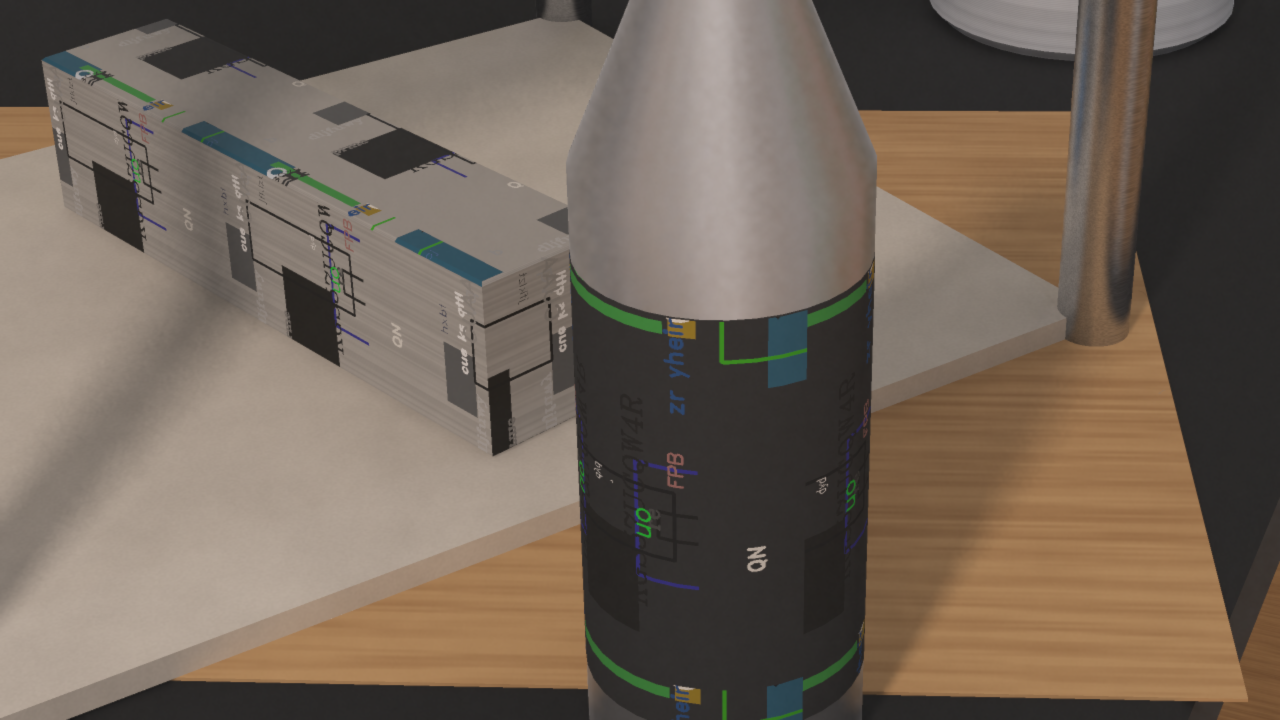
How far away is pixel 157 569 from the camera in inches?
19.99

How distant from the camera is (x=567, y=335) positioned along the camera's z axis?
1.788ft

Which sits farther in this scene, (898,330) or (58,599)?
(898,330)

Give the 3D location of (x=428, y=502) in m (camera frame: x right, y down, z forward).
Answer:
(-0.046, 0.031, 0.528)

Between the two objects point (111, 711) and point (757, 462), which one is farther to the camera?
point (111, 711)

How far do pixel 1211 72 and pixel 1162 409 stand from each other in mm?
206

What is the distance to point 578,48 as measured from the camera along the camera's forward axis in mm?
750

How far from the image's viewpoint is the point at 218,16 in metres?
0.80

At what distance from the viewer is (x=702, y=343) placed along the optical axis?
0.40m

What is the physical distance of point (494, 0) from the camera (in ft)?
2.64

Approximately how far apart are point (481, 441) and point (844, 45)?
10.62 inches

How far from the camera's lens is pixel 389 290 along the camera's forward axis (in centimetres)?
55.0

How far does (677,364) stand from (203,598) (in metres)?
0.14

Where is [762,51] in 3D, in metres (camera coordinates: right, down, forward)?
(0.020, -0.049, 0.388)

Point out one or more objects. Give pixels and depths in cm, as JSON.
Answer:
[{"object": "box", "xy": [325, 226], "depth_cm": 56.0}]

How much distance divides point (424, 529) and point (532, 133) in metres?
0.20

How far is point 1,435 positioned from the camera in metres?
0.56

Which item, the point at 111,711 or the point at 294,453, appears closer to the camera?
the point at 111,711
